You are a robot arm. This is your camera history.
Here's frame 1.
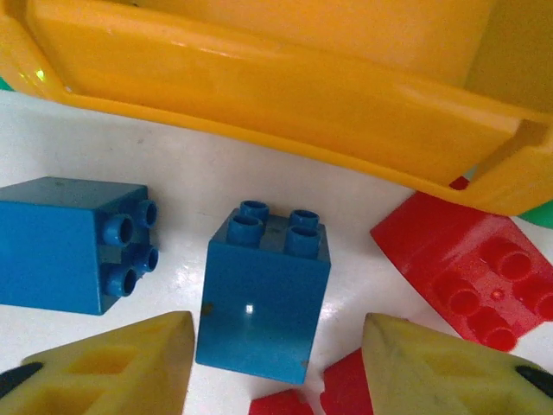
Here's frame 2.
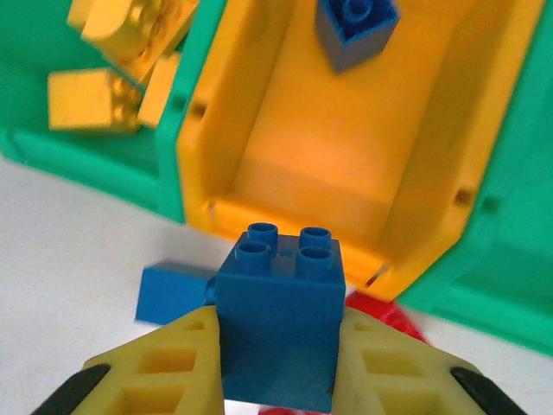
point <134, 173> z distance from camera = 18.0 centimeters
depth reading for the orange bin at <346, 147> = 21.0 centimeters
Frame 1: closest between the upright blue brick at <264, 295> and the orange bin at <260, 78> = the orange bin
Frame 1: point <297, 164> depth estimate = 11.0 centimeters
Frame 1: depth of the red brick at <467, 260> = 9.4 centimeters
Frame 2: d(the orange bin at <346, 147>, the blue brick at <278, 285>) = 14.7 centimeters
